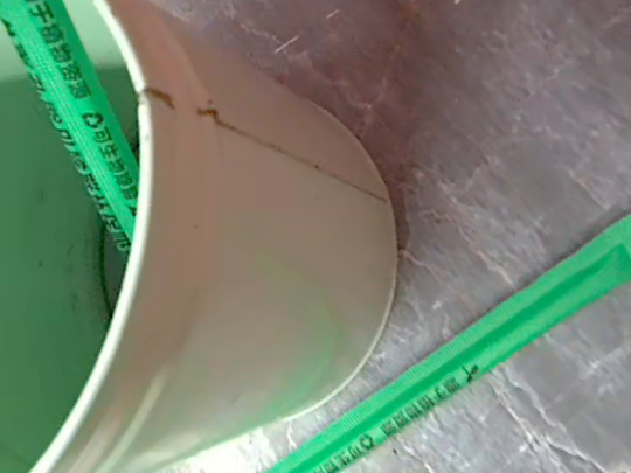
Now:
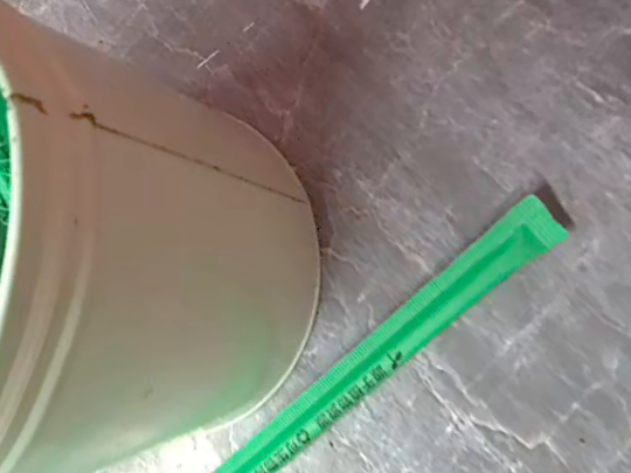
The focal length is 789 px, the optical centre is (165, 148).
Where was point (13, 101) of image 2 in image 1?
[147, 94]
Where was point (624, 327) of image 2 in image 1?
out of view
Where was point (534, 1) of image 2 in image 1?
out of view
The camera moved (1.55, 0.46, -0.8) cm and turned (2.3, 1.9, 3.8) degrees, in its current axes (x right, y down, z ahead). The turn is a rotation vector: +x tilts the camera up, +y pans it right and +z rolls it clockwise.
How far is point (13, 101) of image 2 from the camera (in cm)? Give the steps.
Match in image 1: (147, 94)
Lens distortion: small
Without the rotation = (147, 94) rotated by (-2.3, -1.9, -3.8) degrees = (118, 128)
Parallax in x = 118 - 13 = 105 px
Pixels from centre = 118 - 165 = -47 px
Depth = (focal length * move right - pixels from centre * move ahead) / parallax = (789 * 1.55 - (-47) * (-0.8)) / 105 = (1222.95 - 37.6) / 105 = 1185.35 / 105 = 11.3 cm
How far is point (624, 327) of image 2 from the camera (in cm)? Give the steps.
Match in image 1: out of view, so can't triangulate
Depth ~ 21.2 cm
